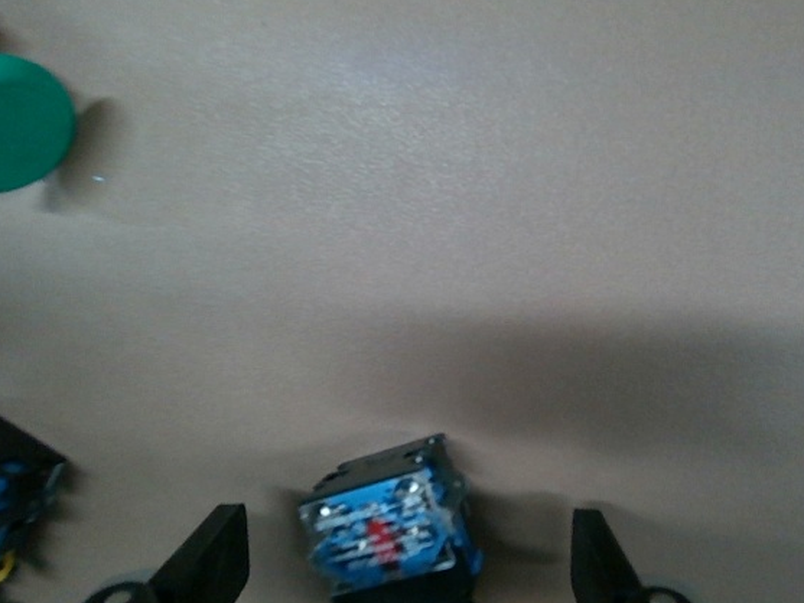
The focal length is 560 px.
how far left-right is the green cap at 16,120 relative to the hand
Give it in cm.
left 9.9 centimetres
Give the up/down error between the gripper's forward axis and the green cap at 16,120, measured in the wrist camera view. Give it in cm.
up 11.2 centimetres
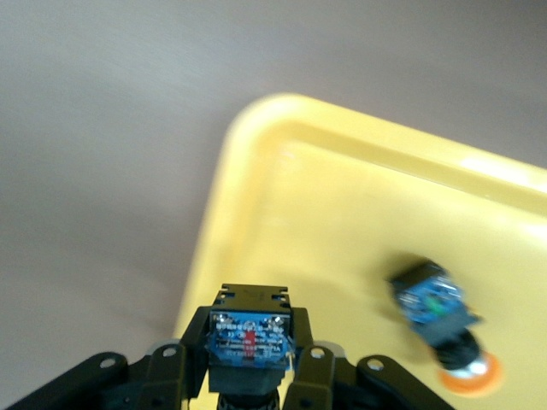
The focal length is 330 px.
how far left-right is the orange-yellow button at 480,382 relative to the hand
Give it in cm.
right 14.4 centimetres
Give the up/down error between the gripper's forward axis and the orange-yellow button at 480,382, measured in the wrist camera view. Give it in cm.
down 5.9 centimetres
